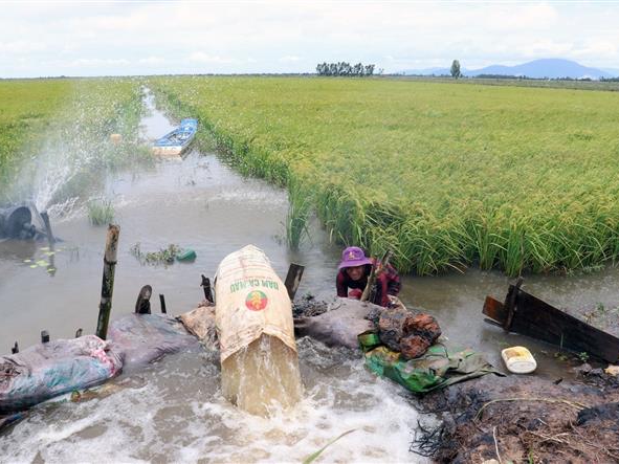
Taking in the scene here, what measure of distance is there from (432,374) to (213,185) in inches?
372

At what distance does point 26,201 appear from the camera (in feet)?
31.3

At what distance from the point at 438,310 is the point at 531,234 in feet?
5.75

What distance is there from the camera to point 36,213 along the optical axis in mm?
9359

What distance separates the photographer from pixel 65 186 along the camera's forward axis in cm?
1184

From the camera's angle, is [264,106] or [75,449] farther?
[264,106]

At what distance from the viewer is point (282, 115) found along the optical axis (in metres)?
22.6

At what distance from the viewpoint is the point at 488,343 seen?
606cm

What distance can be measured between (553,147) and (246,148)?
26.8ft

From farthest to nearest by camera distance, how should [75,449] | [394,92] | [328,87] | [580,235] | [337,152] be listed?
[328,87]
[394,92]
[337,152]
[580,235]
[75,449]

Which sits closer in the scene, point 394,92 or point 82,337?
point 82,337

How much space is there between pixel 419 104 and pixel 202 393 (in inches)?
1005

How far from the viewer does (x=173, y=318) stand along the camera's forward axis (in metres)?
6.03

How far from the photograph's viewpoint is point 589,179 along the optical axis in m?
10.1

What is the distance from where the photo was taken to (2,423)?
171 inches

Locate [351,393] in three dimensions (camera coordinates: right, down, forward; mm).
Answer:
(384, 1484, 5024)

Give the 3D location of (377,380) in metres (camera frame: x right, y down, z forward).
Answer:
(0.64, 1.41, 5.18)

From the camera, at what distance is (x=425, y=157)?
11.9m

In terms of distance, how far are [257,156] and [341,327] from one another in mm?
9013

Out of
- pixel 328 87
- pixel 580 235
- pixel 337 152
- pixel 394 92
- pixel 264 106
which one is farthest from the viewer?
pixel 328 87

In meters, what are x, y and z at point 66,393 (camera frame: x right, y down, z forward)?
(-2.15, 1.43, 4.77)

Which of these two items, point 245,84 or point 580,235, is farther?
point 245,84

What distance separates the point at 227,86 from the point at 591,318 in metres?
46.3
